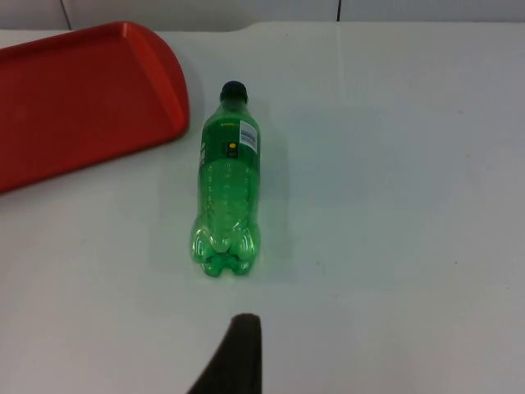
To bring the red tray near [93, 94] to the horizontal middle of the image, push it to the right.
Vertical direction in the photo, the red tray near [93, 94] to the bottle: down.
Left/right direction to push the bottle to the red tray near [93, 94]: left.
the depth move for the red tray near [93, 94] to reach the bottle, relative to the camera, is closer
